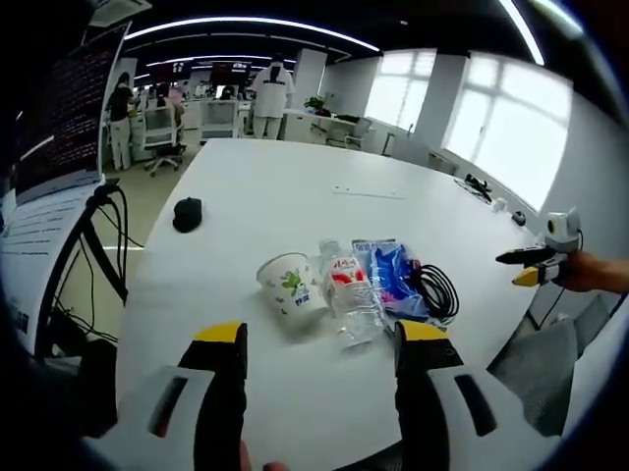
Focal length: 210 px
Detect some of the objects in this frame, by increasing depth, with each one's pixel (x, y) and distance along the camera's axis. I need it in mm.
1. white paper cup: [288, 282]; 232 mm
2. clear plastic bottle: [348, 290]; 256 mm
3. small black object: [188, 211]; 331 mm
4. coiled black cable: [439, 295]; 335 mm
5. blue plastic packet: [386, 263]; 351 mm
6. small black object: [484, 188]; 1367 mm
7. office chair: [161, 135]; 1747 mm
8. office chair: [219, 118]; 1960 mm
9. computer monitor: [225, 74]; 2090 mm
10. office chair: [355, 138]; 2972 mm
11. green potted plant: [314, 104]; 3136 mm

